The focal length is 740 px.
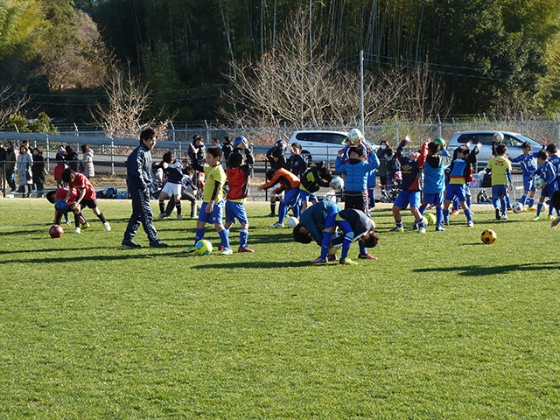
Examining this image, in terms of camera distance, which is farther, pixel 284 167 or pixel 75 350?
pixel 284 167

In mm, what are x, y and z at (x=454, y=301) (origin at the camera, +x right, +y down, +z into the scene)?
(1896, 993, 8023)

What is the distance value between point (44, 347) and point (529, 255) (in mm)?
7508

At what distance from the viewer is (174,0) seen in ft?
198

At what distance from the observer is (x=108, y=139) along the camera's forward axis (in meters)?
38.4

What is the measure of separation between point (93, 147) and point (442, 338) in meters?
32.2

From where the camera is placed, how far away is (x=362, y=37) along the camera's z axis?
1989 inches

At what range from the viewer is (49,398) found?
5.28m

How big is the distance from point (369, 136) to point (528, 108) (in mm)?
17398

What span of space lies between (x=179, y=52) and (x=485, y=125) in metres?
35.1

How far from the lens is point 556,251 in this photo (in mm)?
11422

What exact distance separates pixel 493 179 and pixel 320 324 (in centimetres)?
1034

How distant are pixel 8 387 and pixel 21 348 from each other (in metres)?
0.96

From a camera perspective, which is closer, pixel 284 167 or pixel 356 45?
pixel 284 167

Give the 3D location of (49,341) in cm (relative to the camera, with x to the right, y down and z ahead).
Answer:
(-207, 118, 662)

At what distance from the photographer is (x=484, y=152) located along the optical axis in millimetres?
29891

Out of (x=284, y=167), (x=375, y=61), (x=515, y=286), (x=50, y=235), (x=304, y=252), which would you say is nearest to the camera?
(x=515, y=286)

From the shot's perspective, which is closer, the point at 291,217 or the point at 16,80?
the point at 291,217

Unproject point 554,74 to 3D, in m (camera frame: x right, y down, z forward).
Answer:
(18.68, -9.20, 50.28)

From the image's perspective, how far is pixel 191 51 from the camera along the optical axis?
6169cm

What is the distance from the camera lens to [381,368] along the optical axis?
5.80 m

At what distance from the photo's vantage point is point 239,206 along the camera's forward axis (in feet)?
37.2

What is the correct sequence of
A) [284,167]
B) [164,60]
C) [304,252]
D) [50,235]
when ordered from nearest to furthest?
[304,252]
[50,235]
[284,167]
[164,60]
